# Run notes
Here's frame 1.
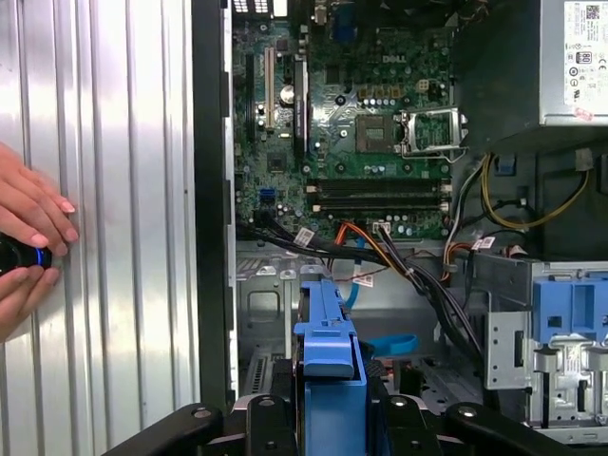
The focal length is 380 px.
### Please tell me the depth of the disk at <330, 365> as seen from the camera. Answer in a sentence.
The picture puts the disk at <330, 365> at a depth of 12.6 centimetres.

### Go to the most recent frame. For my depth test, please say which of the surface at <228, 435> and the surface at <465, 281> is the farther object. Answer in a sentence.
Of the two, the surface at <228, 435> and the surface at <465, 281>, the farther is the surface at <465, 281>.

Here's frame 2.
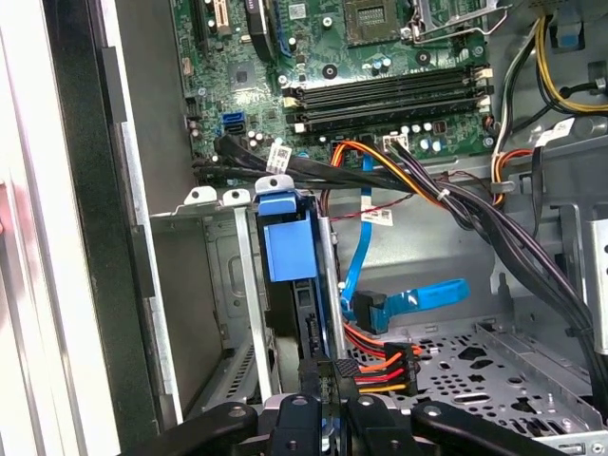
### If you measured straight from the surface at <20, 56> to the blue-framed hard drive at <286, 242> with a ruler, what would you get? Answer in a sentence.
The Euclidean distance from the surface at <20, 56> to the blue-framed hard drive at <286, 242> measures 32.9 centimetres.

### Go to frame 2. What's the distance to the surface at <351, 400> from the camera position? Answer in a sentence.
The surface at <351, 400> sits 12.0 centimetres from the camera.

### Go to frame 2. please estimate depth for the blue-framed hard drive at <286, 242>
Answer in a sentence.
Relative to the camera, the blue-framed hard drive at <286, 242> sits at a depth of 17.0 centimetres.

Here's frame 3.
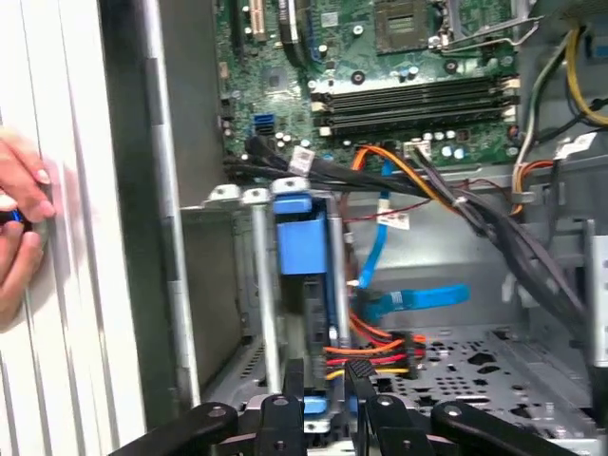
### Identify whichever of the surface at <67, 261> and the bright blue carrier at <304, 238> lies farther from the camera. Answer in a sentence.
In this photo, of the surface at <67, 261> and the bright blue carrier at <304, 238>, the more distant one is the surface at <67, 261>.

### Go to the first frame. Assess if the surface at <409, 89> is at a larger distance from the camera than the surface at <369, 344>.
yes

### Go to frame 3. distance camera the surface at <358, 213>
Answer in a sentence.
Along the camera's viewing axis, the surface at <358, 213> is 33.6 centimetres out.

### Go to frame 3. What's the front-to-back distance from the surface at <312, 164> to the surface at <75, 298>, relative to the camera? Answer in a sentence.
From the viewpoint, the surface at <75, 298> is farther than the surface at <312, 164> by approximately 12.5 centimetres.

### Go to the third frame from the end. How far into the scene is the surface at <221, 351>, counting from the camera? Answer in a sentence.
The surface at <221, 351> sits 26.5 centimetres from the camera.

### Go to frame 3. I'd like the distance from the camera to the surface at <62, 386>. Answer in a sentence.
The picture puts the surface at <62, 386> at a depth of 39.0 centimetres.

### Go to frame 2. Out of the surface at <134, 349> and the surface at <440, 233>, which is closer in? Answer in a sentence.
Of the surface at <134, 349> and the surface at <440, 233>, nearest the camera position is the surface at <134, 349>.

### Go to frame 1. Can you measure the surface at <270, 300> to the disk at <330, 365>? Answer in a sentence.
The distance of the surface at <270, 300> from the disk at <330, 365> is about 31.4 centimetres.

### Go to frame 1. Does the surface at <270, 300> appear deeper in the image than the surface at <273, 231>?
yes

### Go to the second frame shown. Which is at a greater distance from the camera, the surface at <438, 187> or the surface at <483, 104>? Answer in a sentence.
Ranking the surface at <438, 187> and the surface at <483, 104> by depth, the farther comes out as the surface at <483, 104>.

